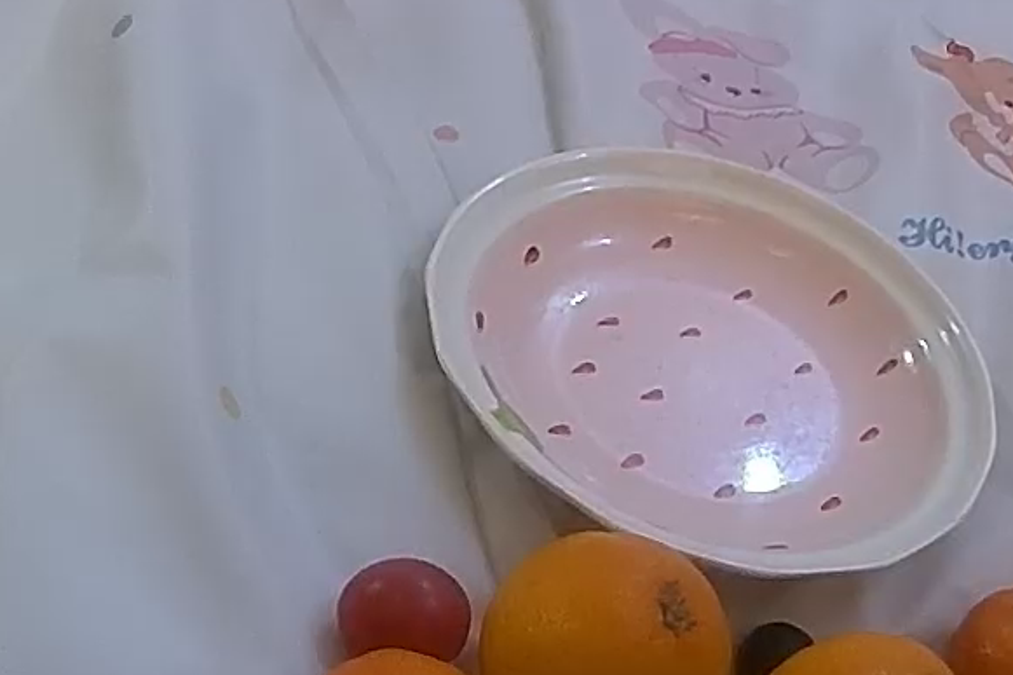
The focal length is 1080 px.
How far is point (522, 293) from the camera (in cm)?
37.6
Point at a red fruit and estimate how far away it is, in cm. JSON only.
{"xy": [396, 606], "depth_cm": 26.0}
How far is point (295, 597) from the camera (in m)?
0.273
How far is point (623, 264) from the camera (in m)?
0.401
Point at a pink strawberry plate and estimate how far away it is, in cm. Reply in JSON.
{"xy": [677, 339], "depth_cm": 37.8}
